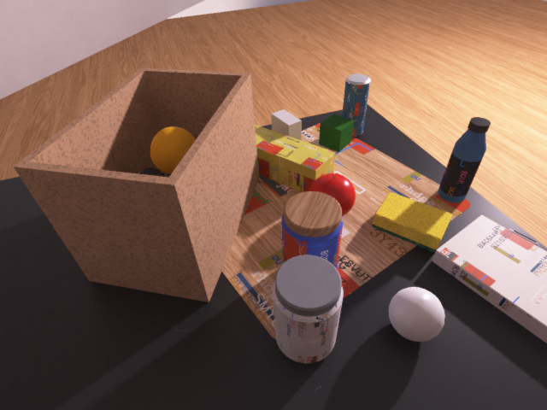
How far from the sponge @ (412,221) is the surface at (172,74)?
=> Estimated: 18.7in.
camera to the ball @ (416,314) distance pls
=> Approximately 16.3in.
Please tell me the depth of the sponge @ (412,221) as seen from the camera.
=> Somewhere near 22.3in.
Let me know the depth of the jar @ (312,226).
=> It's 16.6in away.
